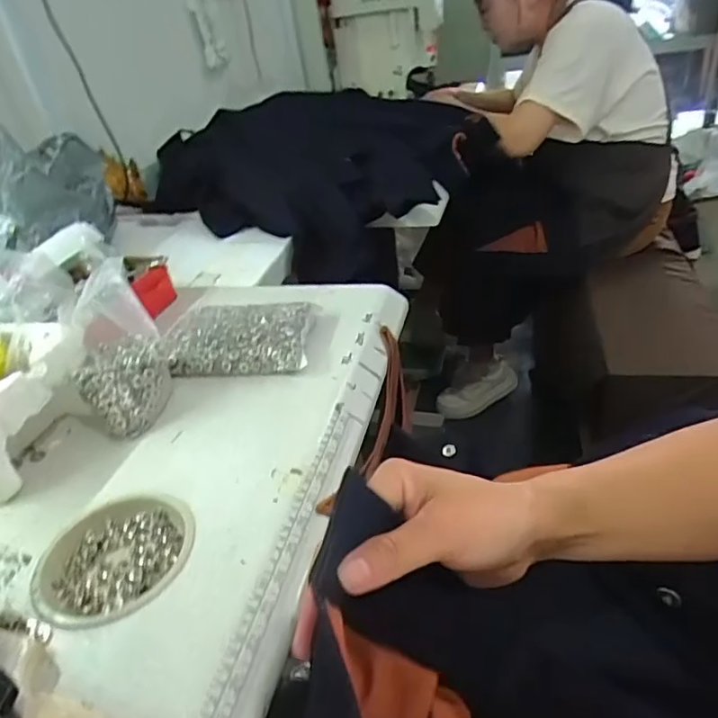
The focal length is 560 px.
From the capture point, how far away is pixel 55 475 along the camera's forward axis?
1.741 feet

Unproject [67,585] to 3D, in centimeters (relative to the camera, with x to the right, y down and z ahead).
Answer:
(-22.7, 17.6, 44.0)

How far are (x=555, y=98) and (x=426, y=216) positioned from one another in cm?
43.1

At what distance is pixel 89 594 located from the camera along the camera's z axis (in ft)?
1.417

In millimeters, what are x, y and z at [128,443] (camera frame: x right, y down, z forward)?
(-224, 82, 549)

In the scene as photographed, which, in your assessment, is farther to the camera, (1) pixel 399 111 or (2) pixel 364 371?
(1) pixel 399 111

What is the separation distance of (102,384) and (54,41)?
97.0 cm

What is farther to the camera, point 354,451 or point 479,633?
point 354,451

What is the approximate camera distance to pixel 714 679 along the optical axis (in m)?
0.355

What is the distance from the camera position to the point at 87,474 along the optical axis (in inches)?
20.60

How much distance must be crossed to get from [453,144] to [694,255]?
0.994 metres

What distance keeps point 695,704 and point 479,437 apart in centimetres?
126.9

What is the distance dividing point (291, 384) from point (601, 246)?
3.103ft

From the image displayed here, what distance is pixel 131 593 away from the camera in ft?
1.400

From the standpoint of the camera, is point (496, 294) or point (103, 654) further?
point (496, 294)

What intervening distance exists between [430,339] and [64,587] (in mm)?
1533

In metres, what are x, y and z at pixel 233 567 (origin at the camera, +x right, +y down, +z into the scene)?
(-0.092, 0.153, 0.415)

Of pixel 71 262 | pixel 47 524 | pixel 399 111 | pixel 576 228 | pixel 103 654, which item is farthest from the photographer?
pixel 576 228

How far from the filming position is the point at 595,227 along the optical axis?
1299 millimetres

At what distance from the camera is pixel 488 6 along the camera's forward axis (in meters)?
1.308

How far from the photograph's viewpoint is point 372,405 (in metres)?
0.588

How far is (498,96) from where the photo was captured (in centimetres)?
153.6

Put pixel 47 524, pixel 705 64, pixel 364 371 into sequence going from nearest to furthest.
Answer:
1. pixel 47 524
2. pixel 364 371
3. pixel 705 64
